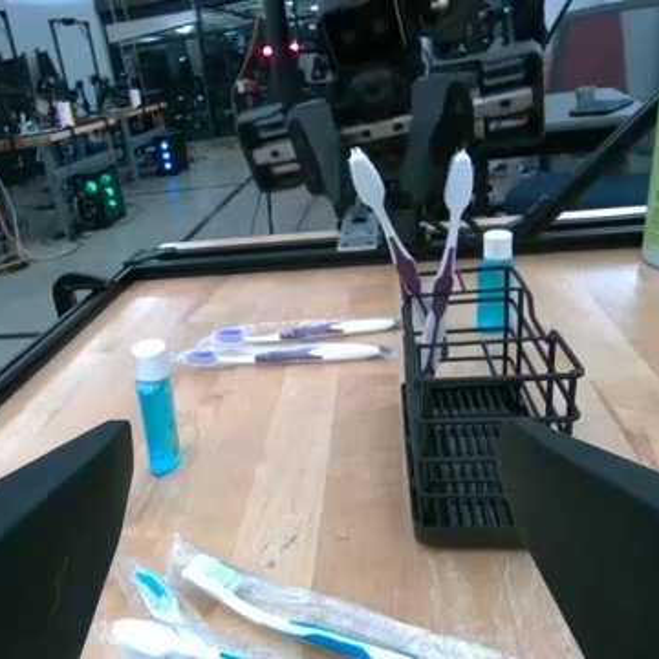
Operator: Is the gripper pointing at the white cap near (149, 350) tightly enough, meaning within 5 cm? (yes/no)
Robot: no
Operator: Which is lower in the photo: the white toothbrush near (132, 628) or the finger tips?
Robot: the white toothbrush near (132, 628)
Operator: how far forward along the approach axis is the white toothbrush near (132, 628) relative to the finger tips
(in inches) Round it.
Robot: 5 in
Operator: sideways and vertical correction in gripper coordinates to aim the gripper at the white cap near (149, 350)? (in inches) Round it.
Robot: left by 3 in / down by 3 in
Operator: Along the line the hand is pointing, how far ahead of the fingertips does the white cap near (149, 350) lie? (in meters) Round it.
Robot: 0.26 m
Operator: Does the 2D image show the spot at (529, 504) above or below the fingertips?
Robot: below
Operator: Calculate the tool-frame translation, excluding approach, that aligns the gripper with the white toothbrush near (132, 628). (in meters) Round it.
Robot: left by 0.07 m / down by 0.17 m
